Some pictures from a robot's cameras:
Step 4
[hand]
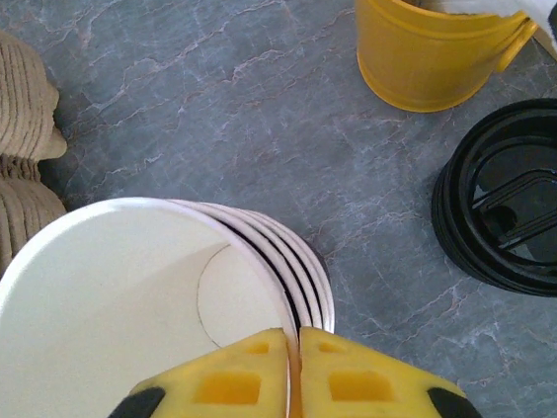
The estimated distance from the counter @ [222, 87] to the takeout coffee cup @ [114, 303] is 20 cm.
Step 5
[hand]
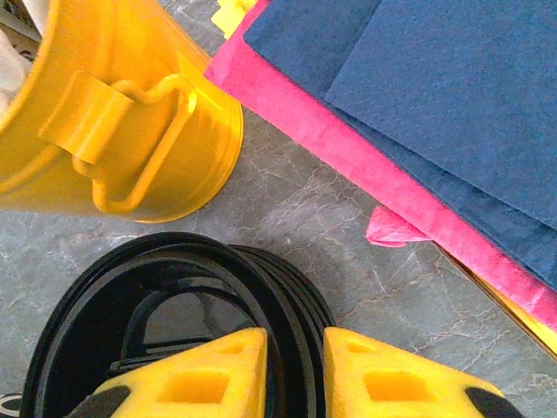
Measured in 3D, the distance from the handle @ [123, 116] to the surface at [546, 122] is 11 cm.
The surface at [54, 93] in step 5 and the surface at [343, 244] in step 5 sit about 13 cm from each other.
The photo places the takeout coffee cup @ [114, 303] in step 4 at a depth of 14 cm.
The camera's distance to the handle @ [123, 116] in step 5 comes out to 9 cm.
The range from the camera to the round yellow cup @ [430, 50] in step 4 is 17 cm.
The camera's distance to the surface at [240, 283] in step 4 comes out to 17 cm.
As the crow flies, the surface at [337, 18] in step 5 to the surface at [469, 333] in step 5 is 13 cm.
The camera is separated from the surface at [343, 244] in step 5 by 17 cm.
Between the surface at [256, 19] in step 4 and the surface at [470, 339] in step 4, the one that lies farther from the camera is the surface at [256, 19] in step 4.
